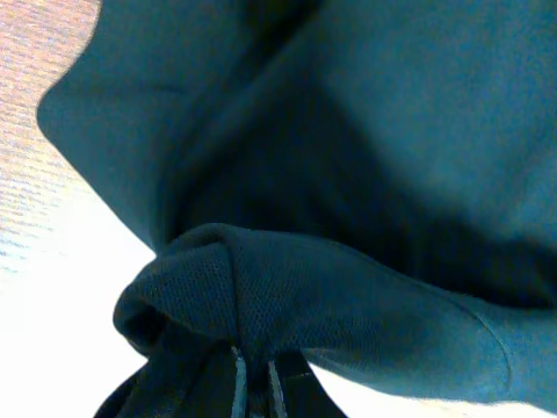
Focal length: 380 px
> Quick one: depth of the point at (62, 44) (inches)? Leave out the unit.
7.0
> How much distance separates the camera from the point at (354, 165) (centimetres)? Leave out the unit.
20.3
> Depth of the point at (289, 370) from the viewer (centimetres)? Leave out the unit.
6.8
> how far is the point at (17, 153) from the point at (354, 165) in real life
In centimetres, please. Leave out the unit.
17.0
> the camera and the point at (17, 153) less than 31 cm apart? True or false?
true
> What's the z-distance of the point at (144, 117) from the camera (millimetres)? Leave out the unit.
171
